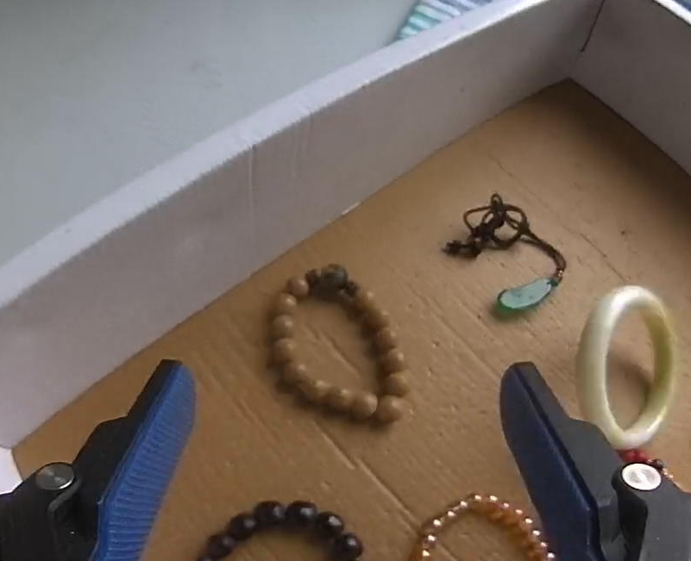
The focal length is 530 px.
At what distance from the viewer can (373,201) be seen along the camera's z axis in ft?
0.958

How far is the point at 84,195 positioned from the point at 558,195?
28.9 centimetres

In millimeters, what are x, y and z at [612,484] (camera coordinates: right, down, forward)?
(43, 34, 75)

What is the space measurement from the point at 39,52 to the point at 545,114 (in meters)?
0.402

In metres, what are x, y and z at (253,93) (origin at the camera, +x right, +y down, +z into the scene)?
(-0.063, -0.126, 0.342)

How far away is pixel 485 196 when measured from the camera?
300 mm

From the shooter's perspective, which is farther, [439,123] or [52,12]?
[52,12]

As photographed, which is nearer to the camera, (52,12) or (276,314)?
(276,314)

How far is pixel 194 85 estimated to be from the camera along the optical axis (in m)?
0.344

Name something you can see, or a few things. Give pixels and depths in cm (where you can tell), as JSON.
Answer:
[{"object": "pale jade bangle", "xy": [630, 364]}, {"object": "white box", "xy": [194, 196], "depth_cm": 18.4}, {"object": "tan bead bracelet", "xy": [338, 347]}, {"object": "white window ledge", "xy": [21, 67]}, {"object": "dark cord", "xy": [526, 300]}]

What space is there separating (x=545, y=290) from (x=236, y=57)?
26.8 cm

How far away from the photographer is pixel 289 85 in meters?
0.347

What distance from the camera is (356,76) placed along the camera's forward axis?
20.5 cm

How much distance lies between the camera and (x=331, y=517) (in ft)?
0.669

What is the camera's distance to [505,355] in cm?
25.2

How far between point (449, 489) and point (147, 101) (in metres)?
0.303

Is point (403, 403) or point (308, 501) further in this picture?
point (403, 403)

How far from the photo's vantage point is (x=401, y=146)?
27.4 centimetres
